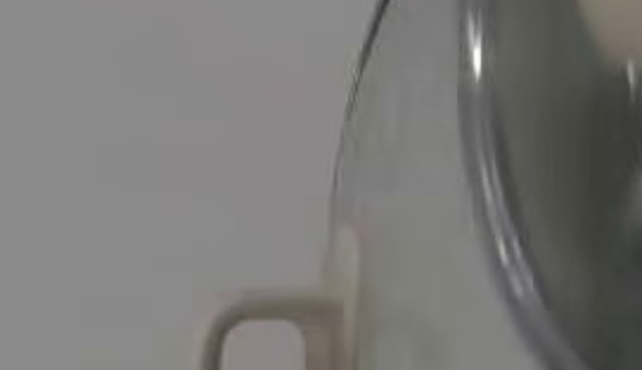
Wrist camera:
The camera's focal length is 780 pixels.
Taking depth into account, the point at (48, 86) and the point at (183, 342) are 19.5 cm apart.
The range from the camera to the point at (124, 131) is 51.3 cm.
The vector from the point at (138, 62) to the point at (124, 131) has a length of 4.6 cm.
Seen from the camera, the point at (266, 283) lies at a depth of 53.3 cm.
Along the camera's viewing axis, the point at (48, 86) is 50.4 cm out.
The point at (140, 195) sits 51.5 cm from the camera.
